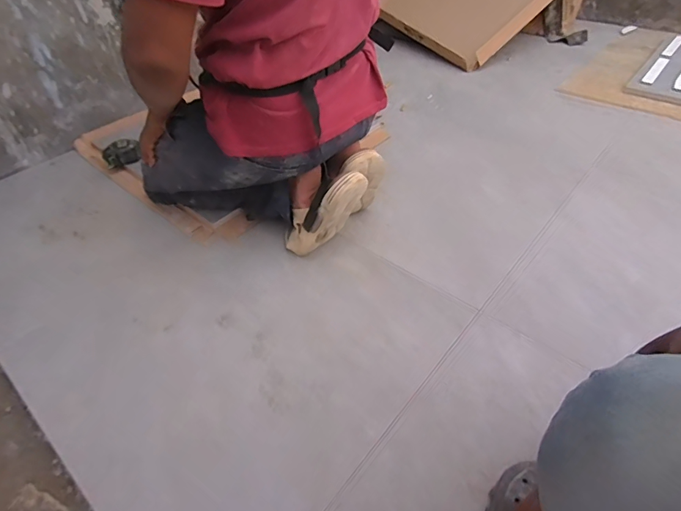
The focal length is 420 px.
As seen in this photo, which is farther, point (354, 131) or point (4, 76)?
point (4, 76)

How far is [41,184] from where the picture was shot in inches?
42.82

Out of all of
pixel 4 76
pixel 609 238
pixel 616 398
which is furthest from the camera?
pixel 4 76

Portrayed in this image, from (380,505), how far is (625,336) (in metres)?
0.485

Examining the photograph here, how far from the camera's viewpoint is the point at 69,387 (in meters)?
0.690

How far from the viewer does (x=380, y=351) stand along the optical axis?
69.5 cm

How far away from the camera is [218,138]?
2.249ft

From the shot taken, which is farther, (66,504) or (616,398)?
(66,504)

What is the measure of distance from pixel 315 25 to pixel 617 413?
0.597m

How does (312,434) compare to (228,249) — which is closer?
(312,434)

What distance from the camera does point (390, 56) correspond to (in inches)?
56.70

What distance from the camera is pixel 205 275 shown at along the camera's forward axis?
858 millimetres

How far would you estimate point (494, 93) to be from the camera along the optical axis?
133.6cm

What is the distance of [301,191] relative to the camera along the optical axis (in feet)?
2.632

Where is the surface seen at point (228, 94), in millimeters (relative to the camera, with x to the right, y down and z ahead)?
(-168, -244, 638)

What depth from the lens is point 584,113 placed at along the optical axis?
1219 mm

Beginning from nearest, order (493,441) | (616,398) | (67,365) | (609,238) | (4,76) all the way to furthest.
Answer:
(616,398) → (493,441) → (67,365) → (609,238) → (4,76)

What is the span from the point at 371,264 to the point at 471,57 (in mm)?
1018

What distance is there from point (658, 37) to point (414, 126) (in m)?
1.108

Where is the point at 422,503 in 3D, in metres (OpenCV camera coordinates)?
(0.103, 0.310, 0.535)

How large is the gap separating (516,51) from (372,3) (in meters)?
1.091

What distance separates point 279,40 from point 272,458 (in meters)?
0.574

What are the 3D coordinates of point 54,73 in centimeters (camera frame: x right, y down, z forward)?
(-75.6, -48.4, 113.0)
